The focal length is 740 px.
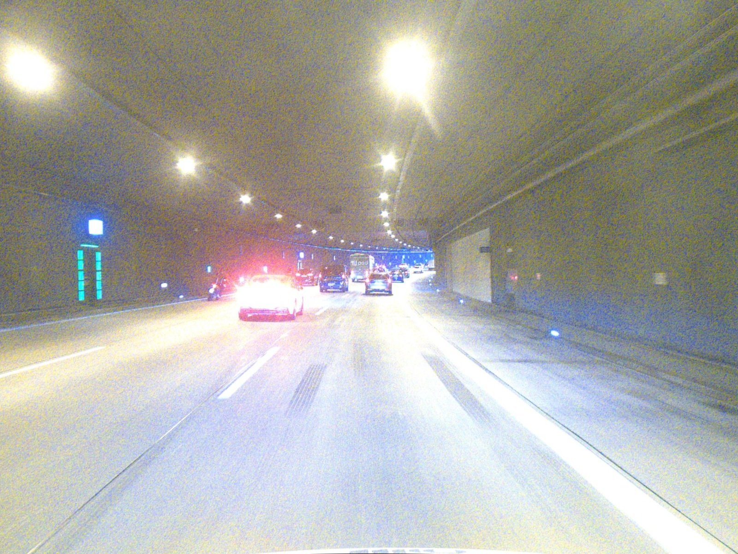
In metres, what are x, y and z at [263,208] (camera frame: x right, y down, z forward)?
(-6.08, -3.75, 42.78)

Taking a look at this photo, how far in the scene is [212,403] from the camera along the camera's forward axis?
8.60 m

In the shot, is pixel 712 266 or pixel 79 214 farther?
pixel 79 214

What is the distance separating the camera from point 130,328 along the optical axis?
19636mm

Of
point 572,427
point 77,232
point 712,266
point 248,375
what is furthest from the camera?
point 77,232

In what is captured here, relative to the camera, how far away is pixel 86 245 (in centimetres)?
2813

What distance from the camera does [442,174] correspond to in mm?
29657

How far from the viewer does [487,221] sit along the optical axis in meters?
34.2

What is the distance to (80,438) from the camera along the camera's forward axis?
22.4 feet

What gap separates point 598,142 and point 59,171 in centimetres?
1719

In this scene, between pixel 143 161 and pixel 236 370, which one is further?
pixel 143 161

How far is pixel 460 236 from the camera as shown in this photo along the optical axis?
4681cm

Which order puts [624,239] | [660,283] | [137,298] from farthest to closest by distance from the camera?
[137,298], [624,239], [660,283]

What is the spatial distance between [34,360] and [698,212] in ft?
37.4

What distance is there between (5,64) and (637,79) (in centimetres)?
1085

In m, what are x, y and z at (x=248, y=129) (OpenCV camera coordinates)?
(-3.13, -3.65, 19.42)

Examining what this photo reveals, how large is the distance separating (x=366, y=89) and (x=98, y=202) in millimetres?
17666

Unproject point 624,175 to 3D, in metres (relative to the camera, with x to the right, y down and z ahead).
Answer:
(5.42, -2.05, 15.78)

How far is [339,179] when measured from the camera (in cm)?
3021

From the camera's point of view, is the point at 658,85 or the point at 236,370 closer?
the point at 236,370

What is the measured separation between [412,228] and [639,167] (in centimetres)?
5613

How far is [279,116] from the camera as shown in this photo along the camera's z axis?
1781cm

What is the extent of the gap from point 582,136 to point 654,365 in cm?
678
